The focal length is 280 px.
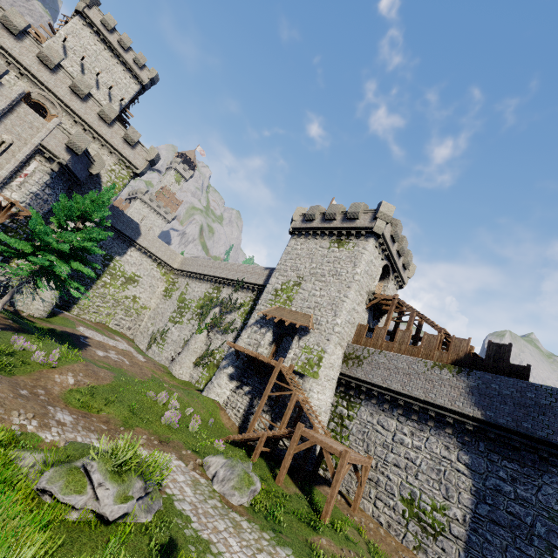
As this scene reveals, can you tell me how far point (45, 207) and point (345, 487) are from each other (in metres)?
35.4

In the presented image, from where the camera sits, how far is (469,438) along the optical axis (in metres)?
15.1

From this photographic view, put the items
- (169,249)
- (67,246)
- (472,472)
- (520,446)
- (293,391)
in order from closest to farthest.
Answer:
(520,446)
(472,472)
(67,246)
(293,391)
(169,249)

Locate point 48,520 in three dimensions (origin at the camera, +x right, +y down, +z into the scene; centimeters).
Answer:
(-542, 569, 656)

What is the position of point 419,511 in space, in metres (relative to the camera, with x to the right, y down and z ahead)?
(7.62, 12.57, 15.09)

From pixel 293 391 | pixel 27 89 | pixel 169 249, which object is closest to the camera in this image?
pixel 293 391

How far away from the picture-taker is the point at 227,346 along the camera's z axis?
3250 cm

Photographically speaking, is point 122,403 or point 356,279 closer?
point 122,403

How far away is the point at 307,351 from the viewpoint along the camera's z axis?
75.6 ft

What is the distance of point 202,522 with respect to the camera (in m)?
9.37

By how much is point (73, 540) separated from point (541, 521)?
17.6 metres

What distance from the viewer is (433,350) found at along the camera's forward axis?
19203 mm

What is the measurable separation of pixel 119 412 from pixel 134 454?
756 cm

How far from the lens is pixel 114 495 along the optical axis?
7.22 m

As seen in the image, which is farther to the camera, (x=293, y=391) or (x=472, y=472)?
(x=293, y=391)

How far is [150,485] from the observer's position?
7973mm

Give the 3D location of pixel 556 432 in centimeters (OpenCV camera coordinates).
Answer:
(1269, 703, 1275)

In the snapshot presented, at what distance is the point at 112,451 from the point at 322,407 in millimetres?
15272

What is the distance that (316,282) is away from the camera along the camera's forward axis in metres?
26.4

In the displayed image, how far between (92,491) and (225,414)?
17.0 meters

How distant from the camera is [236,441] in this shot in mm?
19953

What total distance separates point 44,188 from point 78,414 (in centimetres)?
2400
